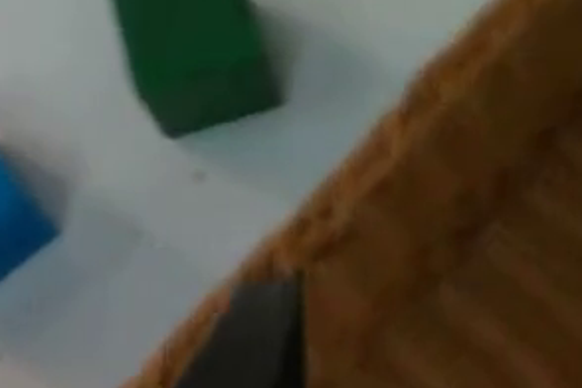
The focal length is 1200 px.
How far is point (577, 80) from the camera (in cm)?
44.1
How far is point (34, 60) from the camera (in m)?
0.485
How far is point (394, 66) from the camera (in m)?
0.472
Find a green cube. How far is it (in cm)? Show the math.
Location: (191, 34)
Endpoints: (126, 62), (261, 21)
Size in the image = sqrt((261 - 126)^2 + (62 - 21)^2) = 141 px
Actual size ≈ 4.9 cm
Depth = focal length * actual size / size in the image = 1200 * 4.9 / 141 = 41.7 cm
